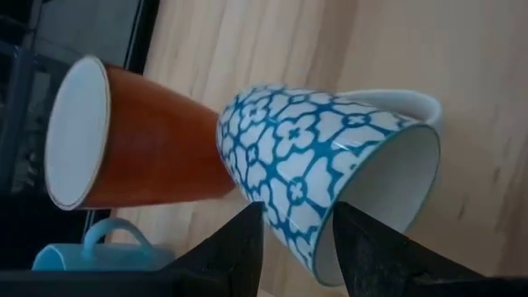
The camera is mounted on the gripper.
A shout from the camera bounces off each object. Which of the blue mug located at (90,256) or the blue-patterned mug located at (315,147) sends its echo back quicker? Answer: the blue-patterned mug
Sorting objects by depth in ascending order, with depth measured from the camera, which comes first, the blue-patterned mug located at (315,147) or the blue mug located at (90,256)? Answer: the blue-patterned mug
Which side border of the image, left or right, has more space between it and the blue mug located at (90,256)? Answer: right
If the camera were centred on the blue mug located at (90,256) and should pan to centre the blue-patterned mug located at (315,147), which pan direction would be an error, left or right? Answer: left
